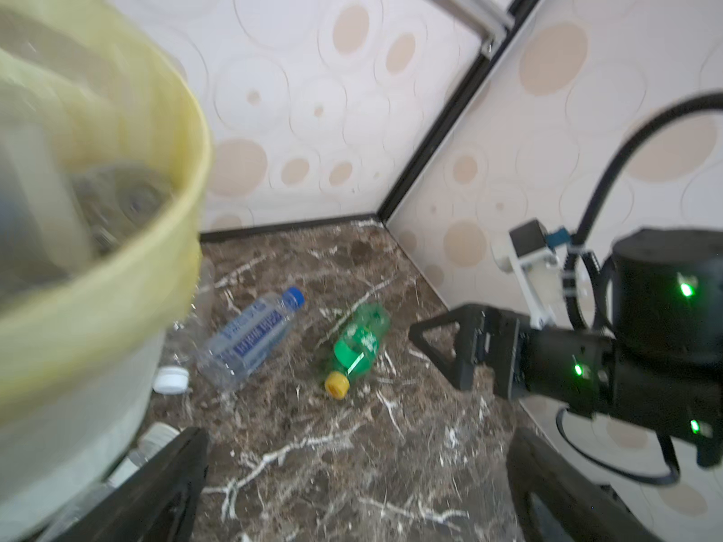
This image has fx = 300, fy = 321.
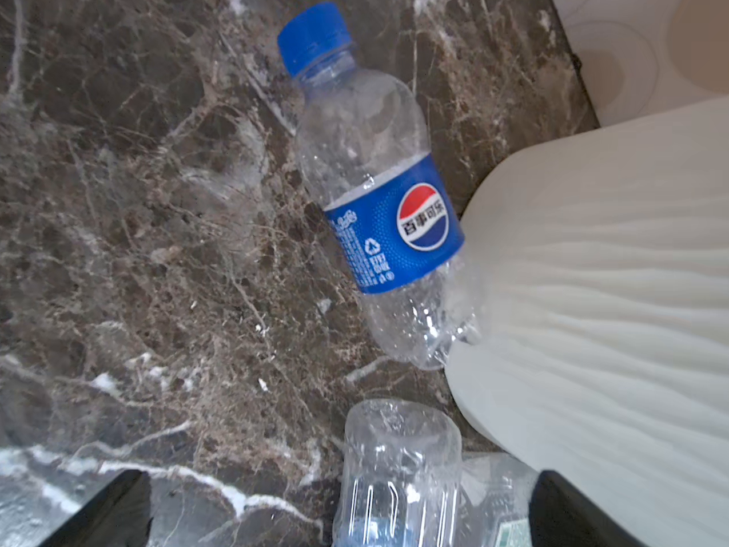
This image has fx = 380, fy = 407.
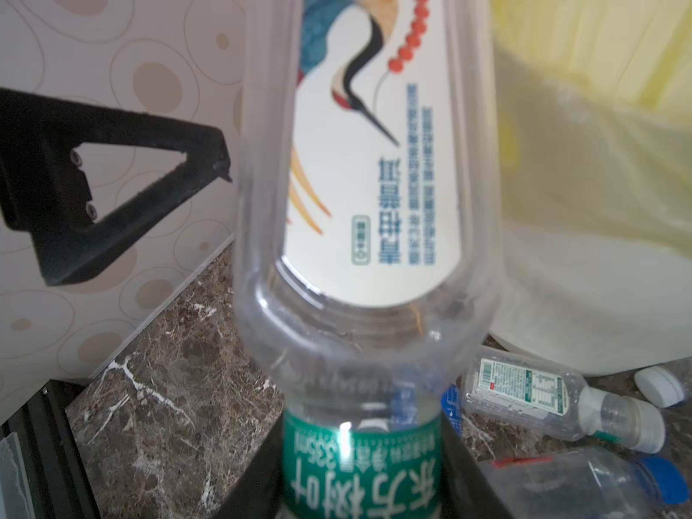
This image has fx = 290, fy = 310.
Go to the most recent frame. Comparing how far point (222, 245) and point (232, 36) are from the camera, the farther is point (222, 245).
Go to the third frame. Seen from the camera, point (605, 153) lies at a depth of 9.4cm.
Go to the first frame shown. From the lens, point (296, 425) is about 38.5cm away.
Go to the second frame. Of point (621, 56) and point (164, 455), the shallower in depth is point (164, 455).
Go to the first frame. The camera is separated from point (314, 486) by 35.3cm.
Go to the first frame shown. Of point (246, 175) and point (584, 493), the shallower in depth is point (584, 493).
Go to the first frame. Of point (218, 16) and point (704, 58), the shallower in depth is point (218, 16).
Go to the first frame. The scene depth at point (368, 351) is 43.9cm.
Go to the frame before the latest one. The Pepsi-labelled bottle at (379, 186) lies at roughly 15.8cm from the camera.
